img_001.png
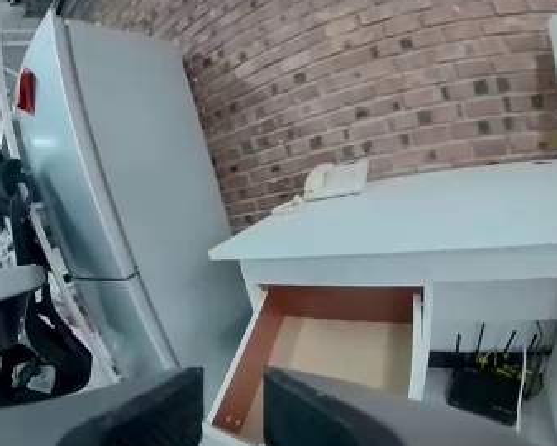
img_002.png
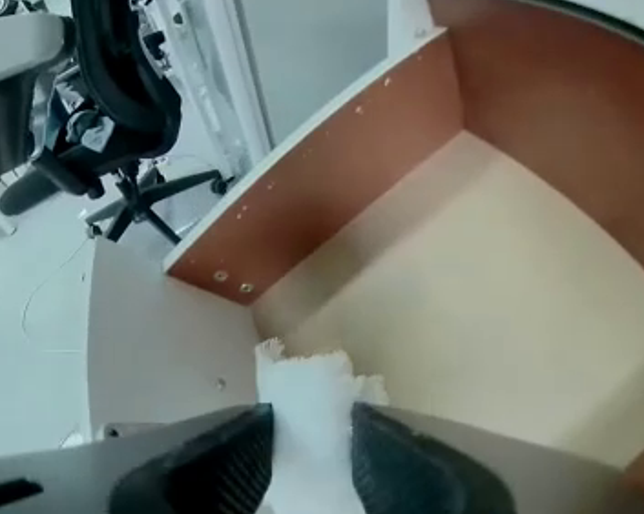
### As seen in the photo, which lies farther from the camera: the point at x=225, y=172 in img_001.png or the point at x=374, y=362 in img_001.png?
The point at x=225, y=172 in img_001.png

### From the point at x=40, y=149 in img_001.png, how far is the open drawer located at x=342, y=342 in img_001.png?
41.8 inches

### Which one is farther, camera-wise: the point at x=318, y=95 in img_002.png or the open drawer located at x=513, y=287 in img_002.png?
The point at x=318, y=95 in img_002.png

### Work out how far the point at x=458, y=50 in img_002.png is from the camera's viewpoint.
6.3 inches

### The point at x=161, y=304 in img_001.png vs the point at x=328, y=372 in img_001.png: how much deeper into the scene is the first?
10.3 inches

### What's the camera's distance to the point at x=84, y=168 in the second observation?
21.5 inches

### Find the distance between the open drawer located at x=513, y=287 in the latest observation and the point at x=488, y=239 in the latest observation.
1.6 inches

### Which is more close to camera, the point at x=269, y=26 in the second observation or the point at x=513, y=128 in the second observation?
The point at x=513, y=128 in the second observation

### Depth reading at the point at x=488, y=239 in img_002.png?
7.4 inches

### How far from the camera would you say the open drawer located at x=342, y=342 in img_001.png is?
18.0 inches

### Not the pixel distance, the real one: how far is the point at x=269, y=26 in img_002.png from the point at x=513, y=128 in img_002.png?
17.6 inches

